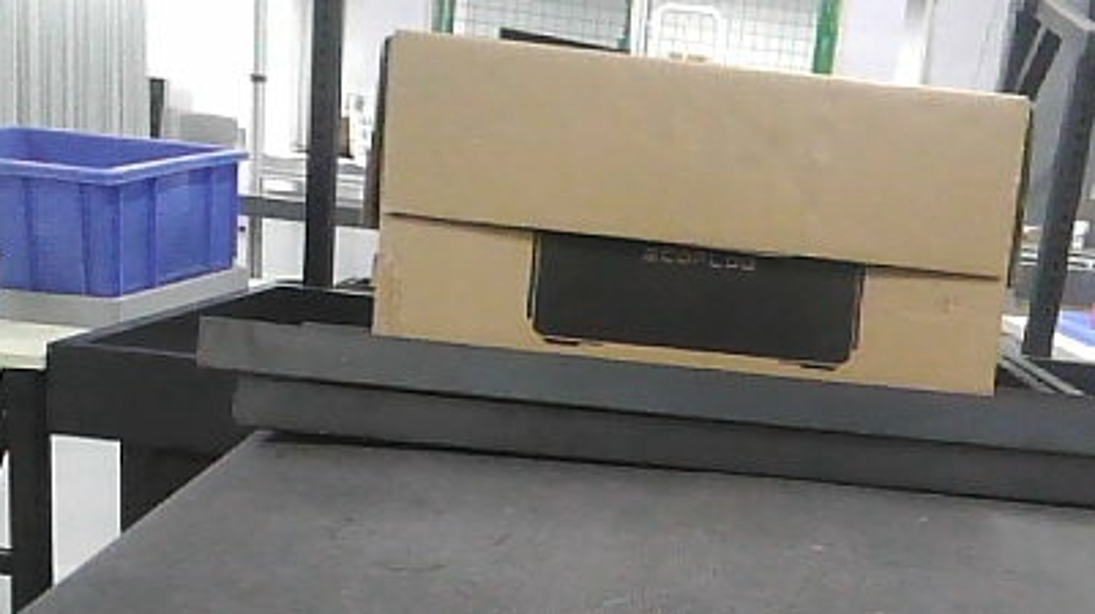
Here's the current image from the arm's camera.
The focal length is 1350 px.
Depth of the cardboard box @ (697,184) from the viewer? Tell me briefly. -> Approximately 93.0 cm.
Need the cardboard box @ (697,184)'s length. Tell me briefly. -> 45.2 cm end to end.
Before the grasp: does the cardboard box @ (697,184) fit within a 10 cm grip aperture? -> No
